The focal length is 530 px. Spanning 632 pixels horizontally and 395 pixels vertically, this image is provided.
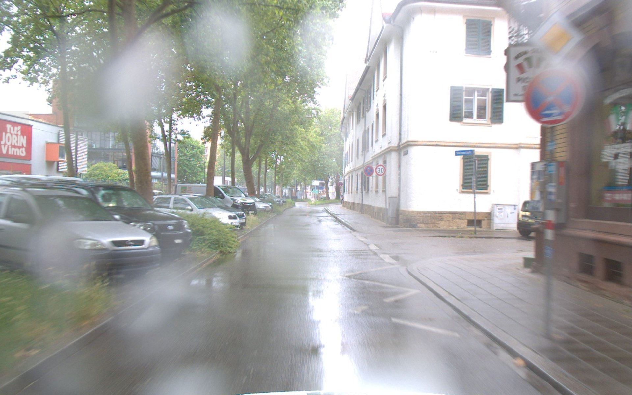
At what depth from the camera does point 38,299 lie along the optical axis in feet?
18.7

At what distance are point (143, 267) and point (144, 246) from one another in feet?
1.02

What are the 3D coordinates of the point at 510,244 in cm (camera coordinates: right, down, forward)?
(206, 51, 579)

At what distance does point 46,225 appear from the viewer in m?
7.86

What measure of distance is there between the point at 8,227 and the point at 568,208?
9.27 m

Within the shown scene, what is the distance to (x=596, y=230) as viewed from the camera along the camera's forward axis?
8.18 metres

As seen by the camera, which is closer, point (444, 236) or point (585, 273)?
point (585, 273)

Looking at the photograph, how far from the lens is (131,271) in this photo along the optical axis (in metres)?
8.27

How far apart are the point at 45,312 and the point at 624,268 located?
24.7ft

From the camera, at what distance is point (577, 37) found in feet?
18.5

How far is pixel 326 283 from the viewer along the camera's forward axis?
9.16m

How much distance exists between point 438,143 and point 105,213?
60.3ft

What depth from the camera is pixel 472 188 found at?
24.5 m

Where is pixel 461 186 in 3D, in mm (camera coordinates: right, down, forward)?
(6428, -352, 24357)

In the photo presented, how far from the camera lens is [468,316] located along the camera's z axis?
681 cm

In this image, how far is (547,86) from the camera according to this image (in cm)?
534

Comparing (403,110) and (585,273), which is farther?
(403,110)

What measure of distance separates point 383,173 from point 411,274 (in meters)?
17.0

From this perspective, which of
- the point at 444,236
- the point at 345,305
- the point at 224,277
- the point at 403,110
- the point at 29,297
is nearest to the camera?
the point at 29,297

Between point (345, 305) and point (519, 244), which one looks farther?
point (345, 305)

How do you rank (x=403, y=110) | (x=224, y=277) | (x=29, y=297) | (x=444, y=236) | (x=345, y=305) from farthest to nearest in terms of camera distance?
(x=403, y=110) > (x=444, y=236) > (x=224, y=277) > (x=345, y=305) > (x=29, y=297)

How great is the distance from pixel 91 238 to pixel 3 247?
1.80 m

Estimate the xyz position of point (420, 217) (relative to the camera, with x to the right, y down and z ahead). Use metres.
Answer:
(4.51, 0.99, 24.04)
